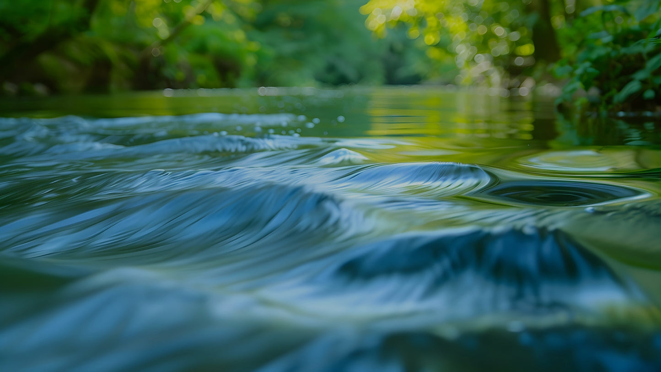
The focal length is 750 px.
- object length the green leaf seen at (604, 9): 0.1 m
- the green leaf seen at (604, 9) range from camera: 1.5 m
